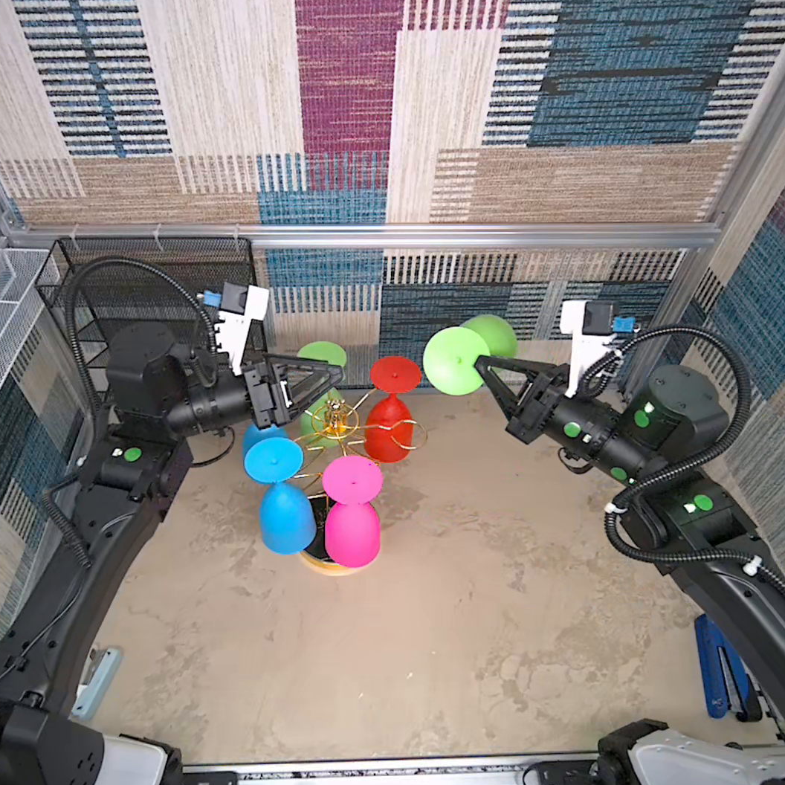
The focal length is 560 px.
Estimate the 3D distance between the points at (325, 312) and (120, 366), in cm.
68.2
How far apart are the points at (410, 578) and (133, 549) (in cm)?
55.6
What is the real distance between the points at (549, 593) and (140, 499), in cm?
72.1
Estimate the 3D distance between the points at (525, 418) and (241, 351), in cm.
29.0
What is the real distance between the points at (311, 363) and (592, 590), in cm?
66.5
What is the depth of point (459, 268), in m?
1.05
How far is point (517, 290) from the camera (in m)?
1.09
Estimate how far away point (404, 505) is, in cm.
104.6
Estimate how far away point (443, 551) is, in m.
0.99
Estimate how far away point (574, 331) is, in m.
0.54
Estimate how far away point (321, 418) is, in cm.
78.9
